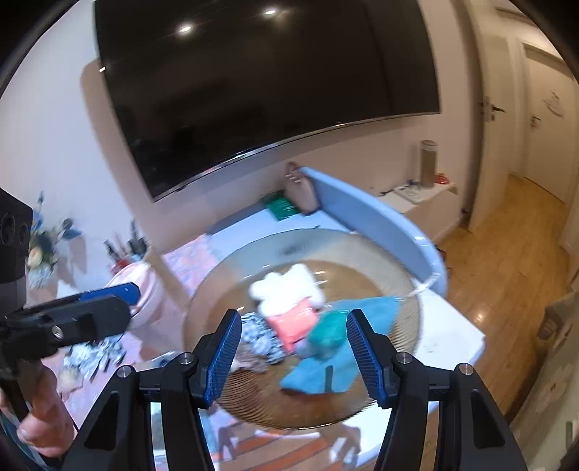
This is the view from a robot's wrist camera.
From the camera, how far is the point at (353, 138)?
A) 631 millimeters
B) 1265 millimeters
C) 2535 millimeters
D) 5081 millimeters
A

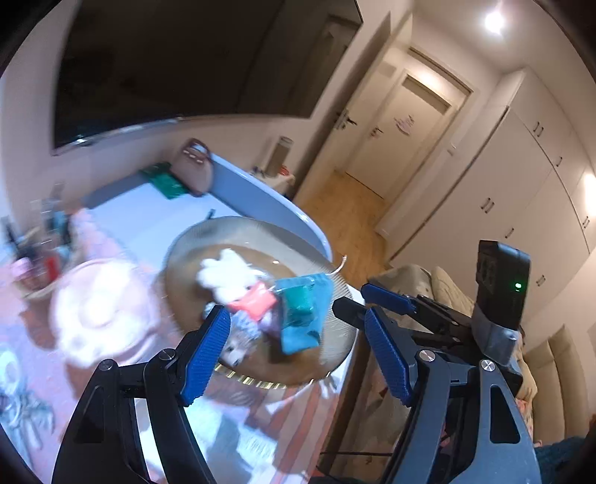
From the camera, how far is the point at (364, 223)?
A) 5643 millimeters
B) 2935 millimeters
B

